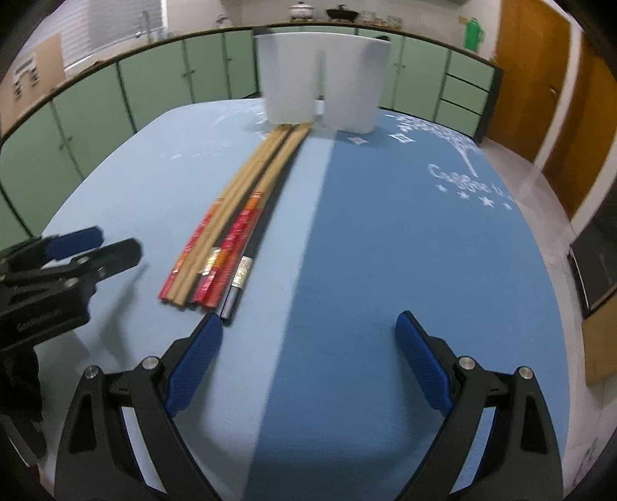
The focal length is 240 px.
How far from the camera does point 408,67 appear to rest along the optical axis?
4.219ft

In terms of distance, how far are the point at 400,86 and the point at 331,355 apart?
204.8 cm

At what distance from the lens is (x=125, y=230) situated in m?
0.157

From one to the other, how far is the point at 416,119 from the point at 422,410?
1.264ft

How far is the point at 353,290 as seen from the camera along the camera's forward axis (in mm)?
131

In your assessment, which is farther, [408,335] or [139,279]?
[139,279]

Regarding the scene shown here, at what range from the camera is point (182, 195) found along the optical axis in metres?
0.181

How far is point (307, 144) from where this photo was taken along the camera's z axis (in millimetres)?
231

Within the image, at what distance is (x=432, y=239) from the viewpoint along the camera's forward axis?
0.510 feet

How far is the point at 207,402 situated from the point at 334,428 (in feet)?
0.203

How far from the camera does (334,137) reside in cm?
24.5

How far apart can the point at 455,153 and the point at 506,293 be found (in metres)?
0.205

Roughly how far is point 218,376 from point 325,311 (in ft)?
0.217

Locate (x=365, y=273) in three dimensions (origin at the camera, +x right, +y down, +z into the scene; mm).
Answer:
(34, 13, 138)

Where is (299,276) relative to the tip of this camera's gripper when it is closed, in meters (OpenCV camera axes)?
(-0.007, -0.022, 0.006)

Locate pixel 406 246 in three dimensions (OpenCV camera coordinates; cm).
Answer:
(6.6, -0.3, 15.1)

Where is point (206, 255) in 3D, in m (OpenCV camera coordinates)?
(-0.065, 0.003, 0.139)

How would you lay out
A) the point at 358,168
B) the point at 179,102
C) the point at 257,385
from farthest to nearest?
the point at 179,102, the point at 358,168, the point at 257,385

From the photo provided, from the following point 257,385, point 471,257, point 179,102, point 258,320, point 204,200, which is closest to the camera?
point 257,385

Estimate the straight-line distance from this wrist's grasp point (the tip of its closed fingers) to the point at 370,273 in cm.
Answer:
4.3

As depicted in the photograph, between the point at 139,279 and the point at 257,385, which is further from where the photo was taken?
the point at 139,279

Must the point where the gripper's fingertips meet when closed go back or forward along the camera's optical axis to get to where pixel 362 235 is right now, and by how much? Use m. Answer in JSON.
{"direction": "forward", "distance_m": 0.027}

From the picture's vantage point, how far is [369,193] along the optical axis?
183mm

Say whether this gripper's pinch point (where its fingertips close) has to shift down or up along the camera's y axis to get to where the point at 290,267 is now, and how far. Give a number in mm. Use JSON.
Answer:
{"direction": "up", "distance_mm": 27}

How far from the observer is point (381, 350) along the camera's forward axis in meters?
0.110

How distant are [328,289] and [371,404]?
2.62 inches

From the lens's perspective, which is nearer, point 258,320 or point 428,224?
point 258,320
